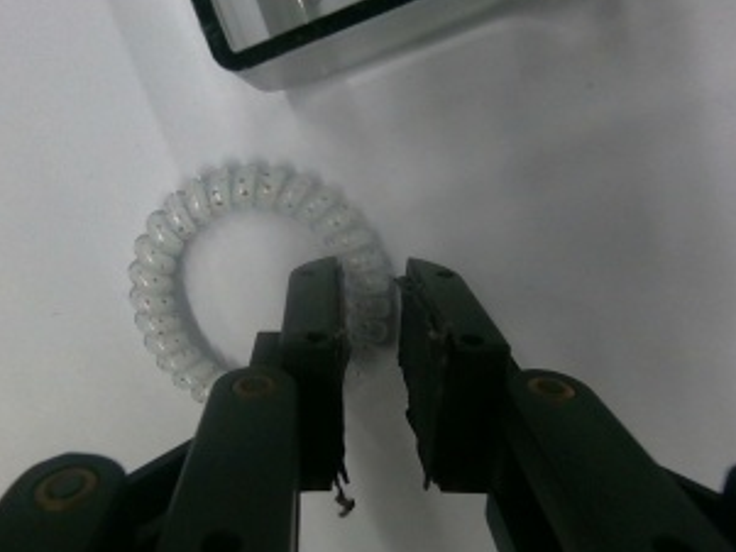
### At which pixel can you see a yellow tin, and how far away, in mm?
I can't find the yellow tin in this picture.

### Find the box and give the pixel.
326,37

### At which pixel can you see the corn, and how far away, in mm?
No corn in view, so I can't say.

